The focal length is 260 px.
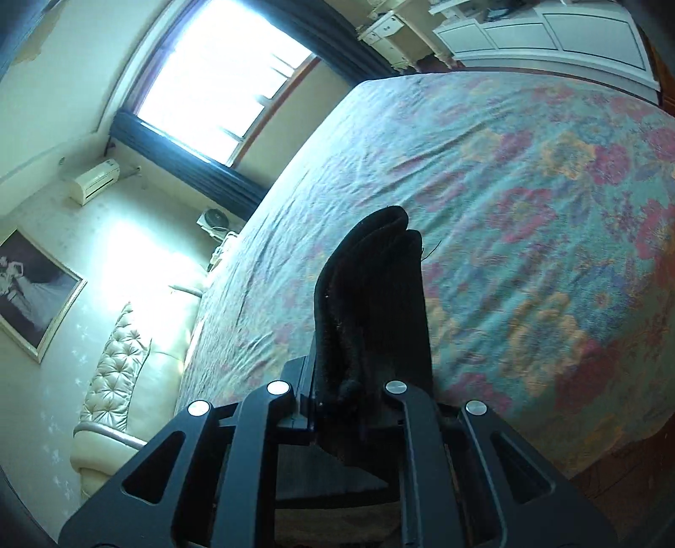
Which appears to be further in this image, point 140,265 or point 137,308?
point 140,265

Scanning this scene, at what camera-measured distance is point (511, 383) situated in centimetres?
16.0

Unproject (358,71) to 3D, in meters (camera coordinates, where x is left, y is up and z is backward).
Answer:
(-0.222, 2.243, -2.263)

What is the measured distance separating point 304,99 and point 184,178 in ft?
5.77

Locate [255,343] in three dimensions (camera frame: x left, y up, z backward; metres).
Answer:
(0.208, -0.178, -0.612)

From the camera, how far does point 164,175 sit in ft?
8.76

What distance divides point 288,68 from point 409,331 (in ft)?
11.13

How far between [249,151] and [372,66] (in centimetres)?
179.7

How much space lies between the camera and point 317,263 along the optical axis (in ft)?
1.75

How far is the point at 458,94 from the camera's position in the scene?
1.326ft

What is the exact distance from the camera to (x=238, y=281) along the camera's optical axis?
3.570 ft

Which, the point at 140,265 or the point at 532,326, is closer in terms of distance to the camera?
the point at 532,326

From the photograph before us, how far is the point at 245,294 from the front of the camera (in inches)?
34.87

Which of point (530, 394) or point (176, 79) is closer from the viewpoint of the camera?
point (530, 394)

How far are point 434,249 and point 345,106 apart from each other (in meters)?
1.24

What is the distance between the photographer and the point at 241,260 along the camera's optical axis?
4.107ft

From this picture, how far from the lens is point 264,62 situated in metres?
2.27

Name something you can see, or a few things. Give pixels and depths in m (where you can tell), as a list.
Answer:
- black pants [371, 295]
- cream tufted headboard [113, 371]
- bedspread [506, 189]: 0.242 m
